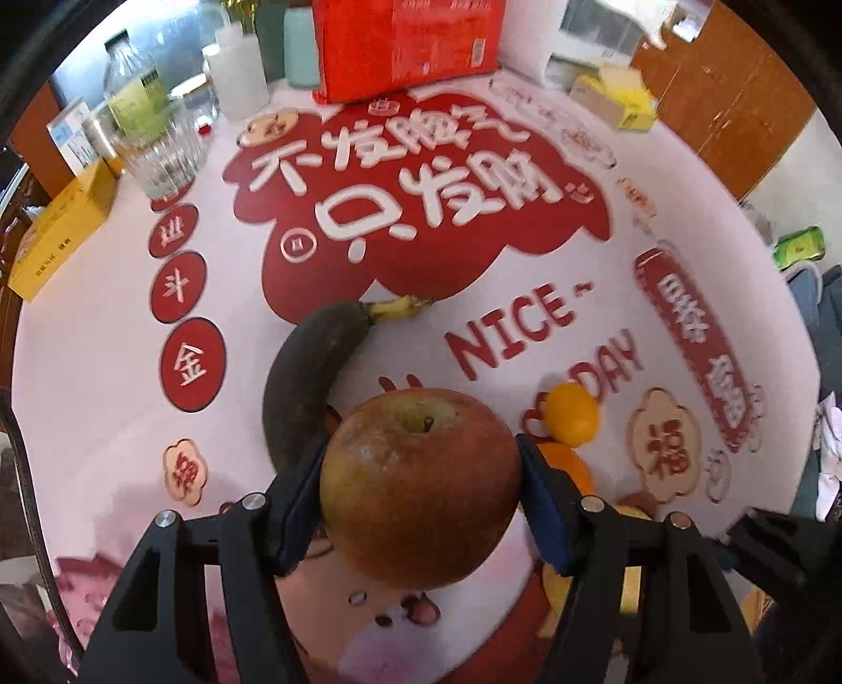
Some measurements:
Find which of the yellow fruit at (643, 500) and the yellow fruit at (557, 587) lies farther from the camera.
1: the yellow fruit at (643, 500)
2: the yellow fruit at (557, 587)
1
